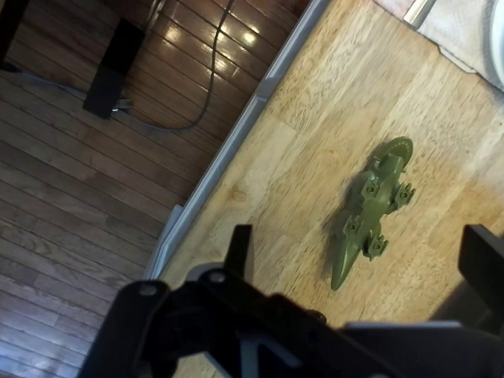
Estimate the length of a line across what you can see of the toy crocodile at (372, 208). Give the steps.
True span ≈ 16.7 cm
Endpoints: (331, 288), (409, 138)
Span in pixels = sqrt((409 - 331)^2 + (288 - 138)^2) = 169 px
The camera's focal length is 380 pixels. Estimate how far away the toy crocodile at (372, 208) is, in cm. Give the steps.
Distance = focal length * true span / span in pixels = 380 * 16.7 / 169 = 37.6 cm
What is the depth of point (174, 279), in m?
0.410
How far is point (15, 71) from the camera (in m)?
1.084
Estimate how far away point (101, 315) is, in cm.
141.9
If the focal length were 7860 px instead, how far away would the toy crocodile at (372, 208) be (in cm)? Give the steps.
Distance = focal length * true span / span in pixels = 7860 * 16.7 / 169 = 776.7 cm
